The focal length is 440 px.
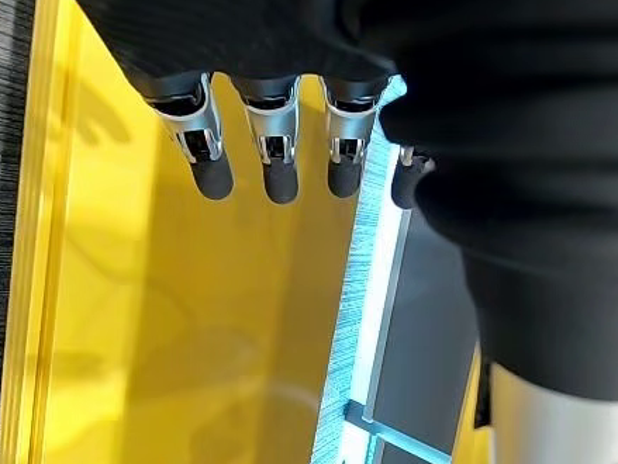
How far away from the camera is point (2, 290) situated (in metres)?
0.466

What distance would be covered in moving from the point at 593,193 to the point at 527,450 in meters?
0.040

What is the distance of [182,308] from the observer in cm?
43.0

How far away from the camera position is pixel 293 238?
574 millimetres

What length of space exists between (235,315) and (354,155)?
14.08 inches

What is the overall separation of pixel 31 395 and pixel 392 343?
91.3 cm

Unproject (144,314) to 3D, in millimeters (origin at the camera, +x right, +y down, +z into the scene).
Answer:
(-150, 75, 392)

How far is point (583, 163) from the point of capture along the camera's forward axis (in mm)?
50

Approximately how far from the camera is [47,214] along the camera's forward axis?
0.313 meters

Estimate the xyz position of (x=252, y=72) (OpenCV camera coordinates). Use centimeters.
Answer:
(-1.2, -3.3, 9.8)

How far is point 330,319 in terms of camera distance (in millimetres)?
684

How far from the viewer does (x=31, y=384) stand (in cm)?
31.5

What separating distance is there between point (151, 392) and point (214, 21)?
40.2cm

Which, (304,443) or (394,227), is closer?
(304,443)

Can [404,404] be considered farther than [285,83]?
Yes

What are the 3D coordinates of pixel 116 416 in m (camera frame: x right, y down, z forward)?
(-0.174, 0.166, 0.377)

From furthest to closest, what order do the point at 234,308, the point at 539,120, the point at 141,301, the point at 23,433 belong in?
1. the point at 234,308
2. the point at 141,301
3. the point at 23,433
4. the point at 539,120

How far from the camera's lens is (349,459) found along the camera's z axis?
1.159 metres

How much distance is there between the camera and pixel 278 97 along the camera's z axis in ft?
0.476

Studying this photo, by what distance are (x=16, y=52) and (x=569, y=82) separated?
1.799ft

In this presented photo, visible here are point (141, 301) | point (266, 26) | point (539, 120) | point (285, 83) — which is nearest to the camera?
point (539, 120)

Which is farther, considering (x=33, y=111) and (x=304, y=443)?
(x=304, y=443)

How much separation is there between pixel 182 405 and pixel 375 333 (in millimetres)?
759
